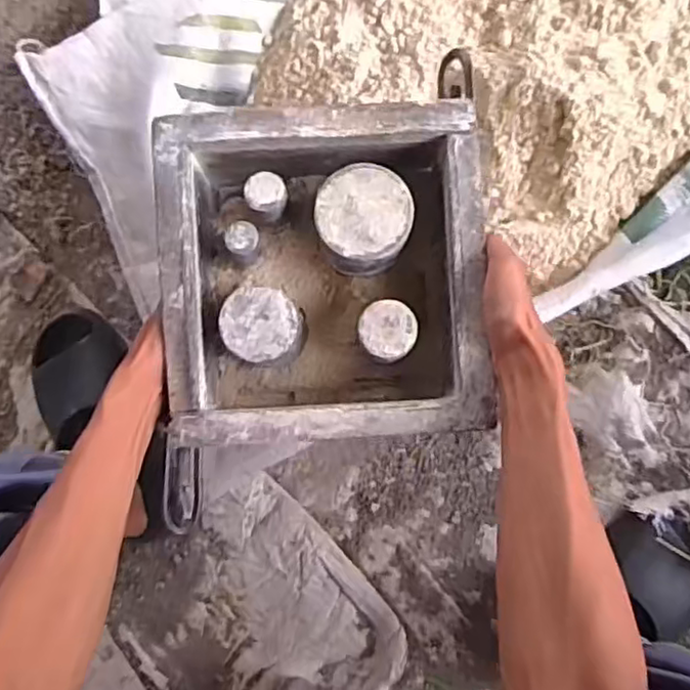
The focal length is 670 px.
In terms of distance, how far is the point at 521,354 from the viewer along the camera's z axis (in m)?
0.470

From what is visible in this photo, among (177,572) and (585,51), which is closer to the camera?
(585,51)

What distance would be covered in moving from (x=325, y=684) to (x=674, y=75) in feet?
2.327

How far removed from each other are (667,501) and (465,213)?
375 millimetres

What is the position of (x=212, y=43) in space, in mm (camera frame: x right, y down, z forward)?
(-140, -318, 706)

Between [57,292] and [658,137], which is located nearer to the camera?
[658,137]

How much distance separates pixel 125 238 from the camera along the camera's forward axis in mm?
703

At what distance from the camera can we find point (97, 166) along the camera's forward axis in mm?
717

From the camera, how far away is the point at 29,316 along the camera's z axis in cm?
74.4

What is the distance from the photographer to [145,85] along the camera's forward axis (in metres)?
0.691

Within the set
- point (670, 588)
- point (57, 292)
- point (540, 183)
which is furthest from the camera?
point (57, 292)

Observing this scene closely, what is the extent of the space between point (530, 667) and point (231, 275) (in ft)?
1.199

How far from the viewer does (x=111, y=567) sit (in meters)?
0.409

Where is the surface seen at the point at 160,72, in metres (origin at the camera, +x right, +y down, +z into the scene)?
(-0.191, -0.282, 0.692)

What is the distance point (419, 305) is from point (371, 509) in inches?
9.75

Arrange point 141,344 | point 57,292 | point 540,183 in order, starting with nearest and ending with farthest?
point 141,344 → point 540,183 → point 57,292

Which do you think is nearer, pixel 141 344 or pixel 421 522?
pixel 141 344

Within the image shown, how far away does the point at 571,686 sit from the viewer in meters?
0.358

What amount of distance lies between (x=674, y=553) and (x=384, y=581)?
28.0cm

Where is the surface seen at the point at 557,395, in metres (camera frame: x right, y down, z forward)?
(0.141, 0.034, 0.446)

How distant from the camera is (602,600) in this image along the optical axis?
1.238 feet

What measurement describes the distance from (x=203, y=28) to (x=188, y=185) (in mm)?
293

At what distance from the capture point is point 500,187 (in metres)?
0.670
